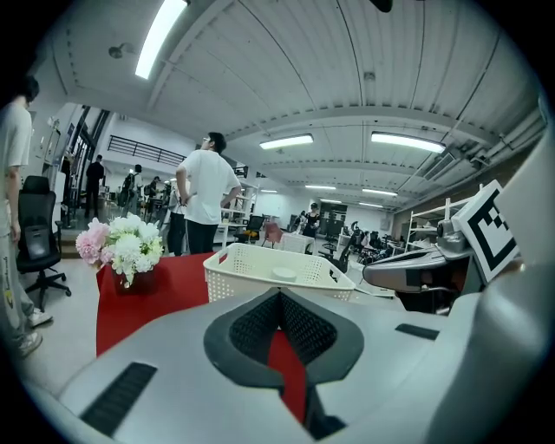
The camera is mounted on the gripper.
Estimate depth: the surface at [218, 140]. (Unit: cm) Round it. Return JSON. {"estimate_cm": 112}
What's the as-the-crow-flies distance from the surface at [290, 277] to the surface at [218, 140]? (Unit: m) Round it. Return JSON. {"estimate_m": 1.39}
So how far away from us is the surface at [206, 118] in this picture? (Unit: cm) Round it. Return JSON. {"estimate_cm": 213}
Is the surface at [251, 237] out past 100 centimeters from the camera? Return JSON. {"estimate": true}
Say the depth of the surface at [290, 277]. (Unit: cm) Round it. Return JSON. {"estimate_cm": 37}
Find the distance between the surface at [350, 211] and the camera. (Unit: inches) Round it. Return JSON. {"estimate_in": 191}
